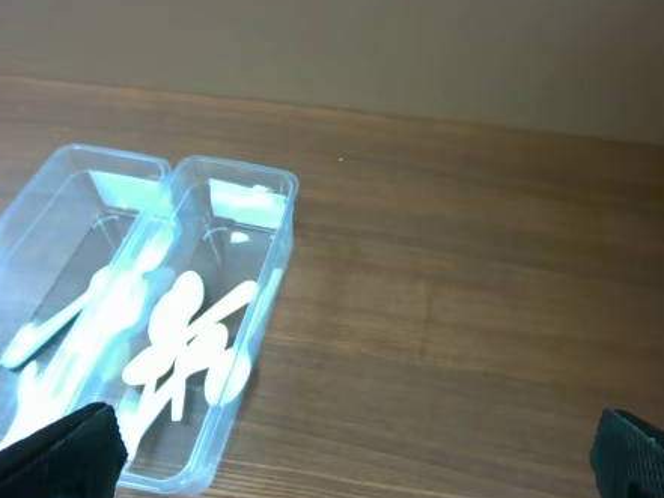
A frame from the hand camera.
- What's the distance to the spot at (x=294, y=400) from the camera position? (Unit: mm) No need to be exact.
- 472 millimeters
- The spot at (x=574, y=470) nearer to the lens than the spot at (x=240, y=80)?
- yes
- please estimate depth for the spot at (x=350, y=116)
(Unit: mm) No need to be exact.
- 718 millimeters
- Determine whether the spot at (x=79, y=268) or the spot at (x=386, y=405) is closer to the camera.
- the spot at (x=386, y=405)
- Length of the straight line joining the spot at (x=619, y=450) and the spot at (x=294, y=400)? (Unit: mm) No need to be exact.
- 413 millimeters
- Estimate the distance that separates the spot at (x=240, y=80) and the spot at (x=386, y=405). (Unit: mm) No need to be exact.
- 499 millimeters
- What's the camera's distance to the spot at (x=619, y=450)? (Unit: mm) No need to be exact.
- 84 millimeters
- For the log: distance between the spot at (x=79, y=268) and the spot at (x=350, y=116)? (Unit: mm) No need to be exact.
- 410 millimeters
